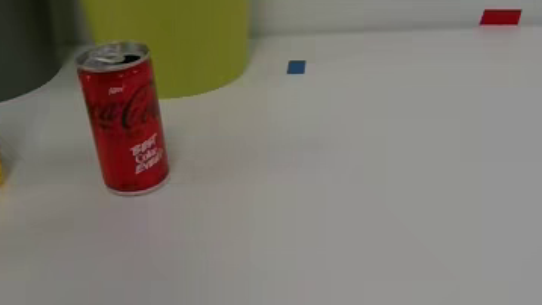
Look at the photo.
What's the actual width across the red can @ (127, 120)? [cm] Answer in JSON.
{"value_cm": 5.1}

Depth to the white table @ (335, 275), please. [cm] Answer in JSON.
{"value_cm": 36.0}

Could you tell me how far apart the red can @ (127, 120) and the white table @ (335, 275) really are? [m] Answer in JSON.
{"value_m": 0.179}

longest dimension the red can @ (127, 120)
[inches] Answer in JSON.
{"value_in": 4.5}

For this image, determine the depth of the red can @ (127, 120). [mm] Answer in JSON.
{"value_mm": 415}

